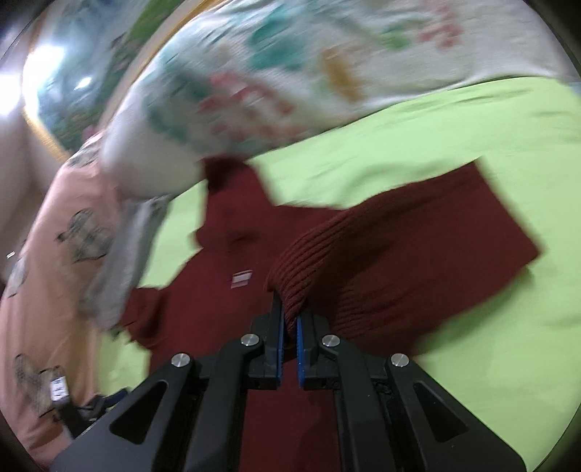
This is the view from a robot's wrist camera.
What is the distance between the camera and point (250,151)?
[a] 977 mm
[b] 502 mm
b
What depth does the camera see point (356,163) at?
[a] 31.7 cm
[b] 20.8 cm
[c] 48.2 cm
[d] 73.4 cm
a
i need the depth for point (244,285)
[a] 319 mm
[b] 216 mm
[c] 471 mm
a
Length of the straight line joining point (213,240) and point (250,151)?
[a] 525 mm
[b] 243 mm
b
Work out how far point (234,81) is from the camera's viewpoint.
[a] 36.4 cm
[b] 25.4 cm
a
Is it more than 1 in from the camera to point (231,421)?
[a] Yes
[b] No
a
